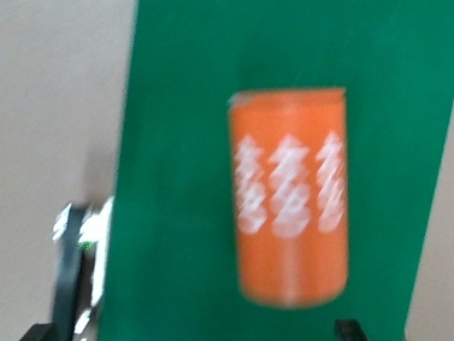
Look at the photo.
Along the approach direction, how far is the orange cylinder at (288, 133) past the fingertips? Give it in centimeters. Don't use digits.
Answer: One centimetre
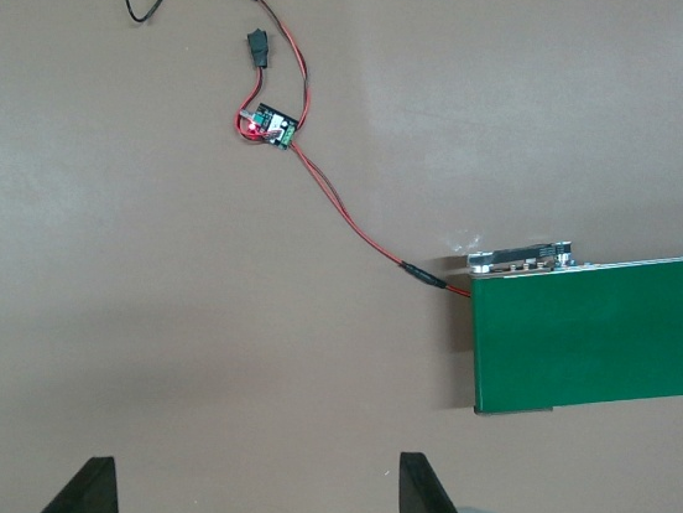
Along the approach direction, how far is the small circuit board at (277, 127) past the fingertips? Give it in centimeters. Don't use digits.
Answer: Thirty-nine centimetres
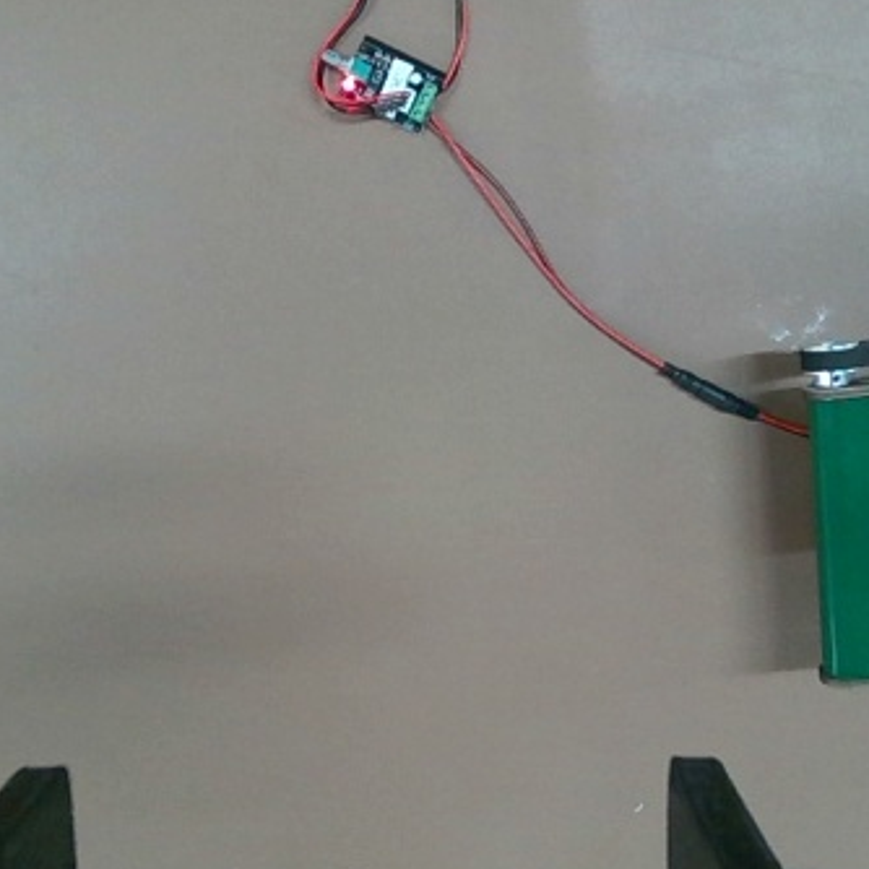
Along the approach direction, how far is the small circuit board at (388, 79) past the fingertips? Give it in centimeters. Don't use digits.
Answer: Thirty-nine centimetres
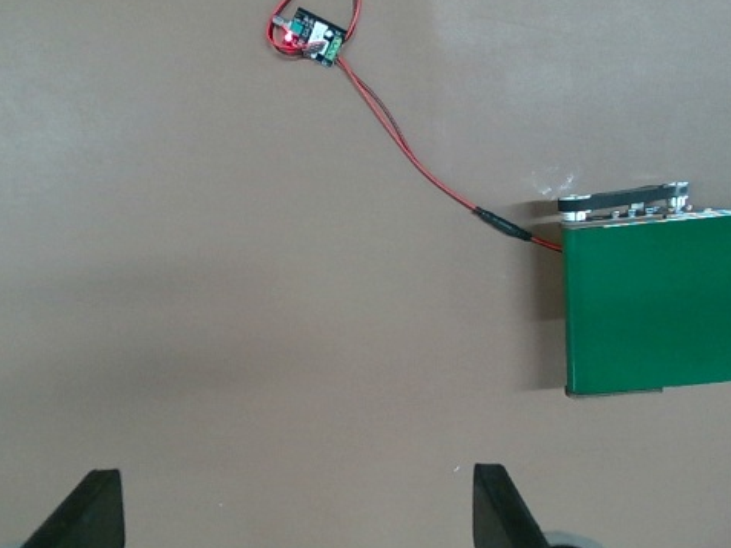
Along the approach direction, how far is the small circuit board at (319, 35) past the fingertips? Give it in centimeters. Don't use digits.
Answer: Thirty-eight centimetres
